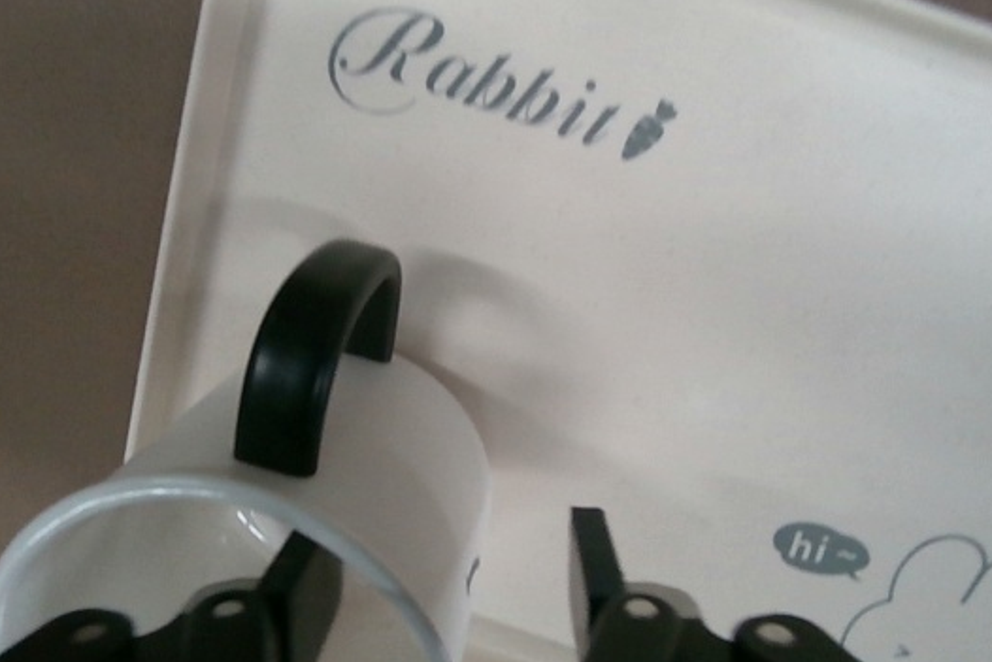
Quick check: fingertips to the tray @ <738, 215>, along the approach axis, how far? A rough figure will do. Approximately 0.03 meters.
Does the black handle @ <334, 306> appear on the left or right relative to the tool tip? Left.
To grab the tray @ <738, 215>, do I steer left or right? Right.
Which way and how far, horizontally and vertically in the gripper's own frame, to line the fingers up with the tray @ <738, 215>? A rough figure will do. 0.07 meters right; 0.08 meters up.
